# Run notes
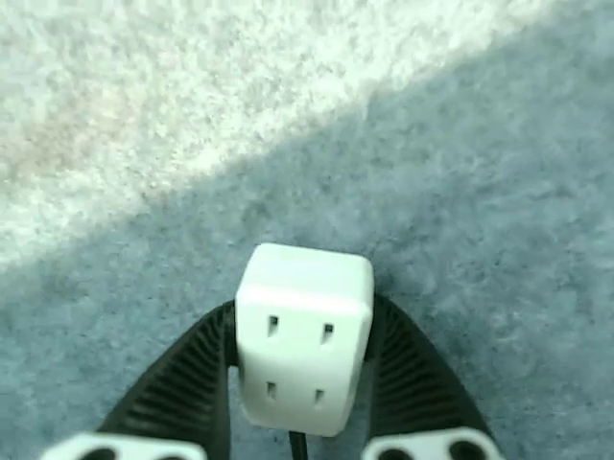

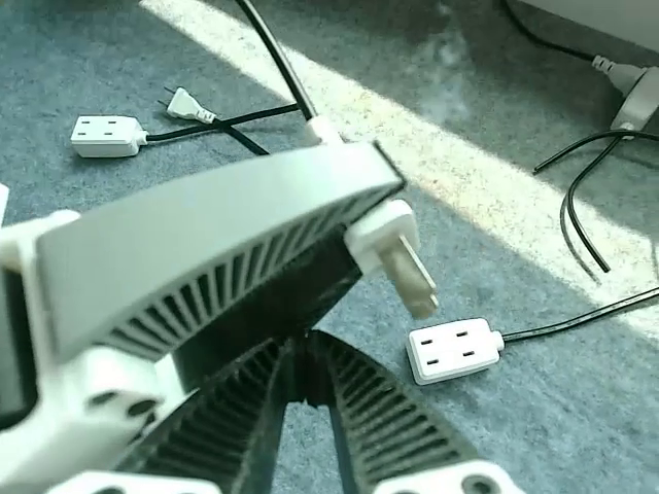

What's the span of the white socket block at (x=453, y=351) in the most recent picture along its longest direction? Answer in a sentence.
Along its longest axis, the white socket block at (x=453, y=351) in the most recent picture measures 5.9 cm.
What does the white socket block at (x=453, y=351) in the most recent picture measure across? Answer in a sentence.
For the white socket block at (x=453, y=351) in the most recent picture, the width is 3.1 cm.
